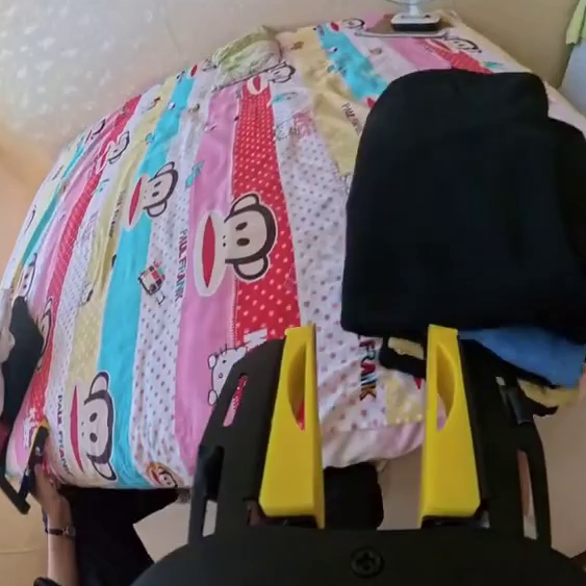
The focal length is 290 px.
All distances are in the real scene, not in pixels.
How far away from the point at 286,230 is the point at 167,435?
15.94 inches

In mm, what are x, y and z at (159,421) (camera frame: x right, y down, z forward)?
(-234, 202, 443)

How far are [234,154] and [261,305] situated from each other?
43.0cm

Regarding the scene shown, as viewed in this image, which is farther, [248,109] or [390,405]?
[248,109]

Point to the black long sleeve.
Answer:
(470, 212)

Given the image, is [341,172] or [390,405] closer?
[390,405]

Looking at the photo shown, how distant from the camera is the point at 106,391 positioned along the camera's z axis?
0.51 metres

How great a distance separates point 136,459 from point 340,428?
0.37 meters

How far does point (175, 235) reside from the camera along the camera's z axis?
0.64 meters

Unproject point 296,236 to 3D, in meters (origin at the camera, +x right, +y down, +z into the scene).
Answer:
(0.004, -0.100, 0.522)

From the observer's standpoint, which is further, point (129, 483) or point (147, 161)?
point (147, 161)

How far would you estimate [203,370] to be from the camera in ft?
1.49

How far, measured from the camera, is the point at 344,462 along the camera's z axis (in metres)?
0.36

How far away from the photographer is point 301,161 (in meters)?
0.61

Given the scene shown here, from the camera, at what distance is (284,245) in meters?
0.52

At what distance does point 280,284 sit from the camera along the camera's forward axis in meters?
0.49

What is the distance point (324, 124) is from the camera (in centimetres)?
64.6

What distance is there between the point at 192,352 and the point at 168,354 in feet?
0.19
